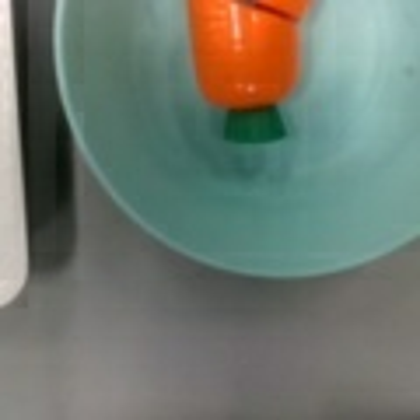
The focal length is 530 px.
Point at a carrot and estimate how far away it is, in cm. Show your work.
Pixel: (246, 54)
Edges: (197, 71), (295, 71)
Size in the image = 295 - 197 = 98 px
True size ≈ 3.1 cm
Distance = focal length * true size / size in the image = 530 * 3.1 / 98 = 16.8 cm
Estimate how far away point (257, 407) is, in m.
0.235
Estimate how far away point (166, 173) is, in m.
0.183
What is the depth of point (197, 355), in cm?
22.9
